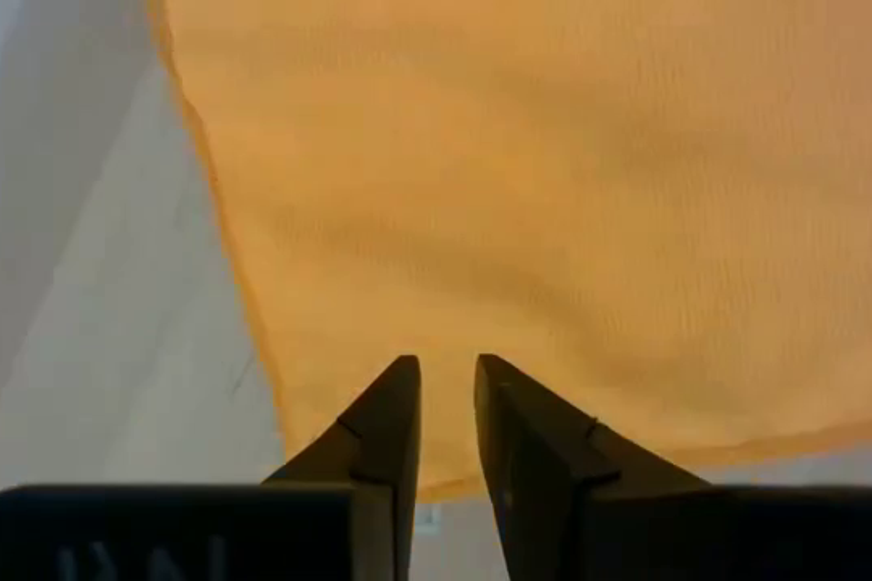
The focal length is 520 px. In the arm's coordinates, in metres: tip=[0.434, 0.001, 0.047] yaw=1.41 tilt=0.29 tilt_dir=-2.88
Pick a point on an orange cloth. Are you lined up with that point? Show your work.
Orange cloth: at (567, 184)
Where the gripper would land: (449, 342)
Offset right in the image ≈ 0.035 m
Offset up in the image ≈ 0.047 m
Image right, in the arm's axes = (cos(yaw), sin(yaw)) = (cos(1.41), sin(1.41)) = (0.160, 0.987)
Image up, in the arm's axes = (-sin(yaw), cos(yaw)) = (-0.987, 0.160)
Move = offset right × image right + offset up × image up = 0.035 × (0.160, 0.987) + 0.047 × (-0.987, 0.160) = (-0.041, 0.042) m
Target = tip + move = (0.434, 0.001) + (-0.041, 0.042) = (0.393, 0.043) m
Length of the move = √((-0.041)² + 0.042²) = 0.059 m
Lined up (within 0.02 m)? 0.059 ≥ 0.02, so no
